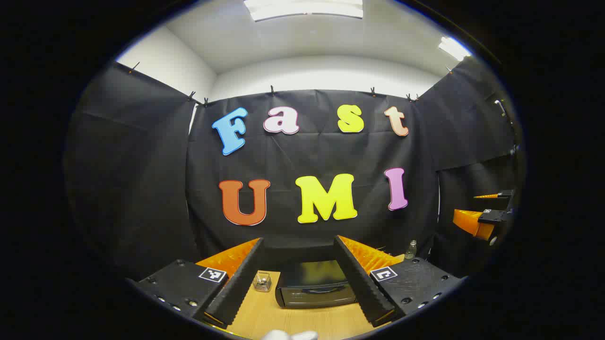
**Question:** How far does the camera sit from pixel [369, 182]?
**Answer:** Approx. 76.7cm

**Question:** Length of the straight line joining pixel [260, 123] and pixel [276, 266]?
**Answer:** Approx. 91.8cm

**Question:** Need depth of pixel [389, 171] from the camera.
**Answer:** Approx. 75.0cm

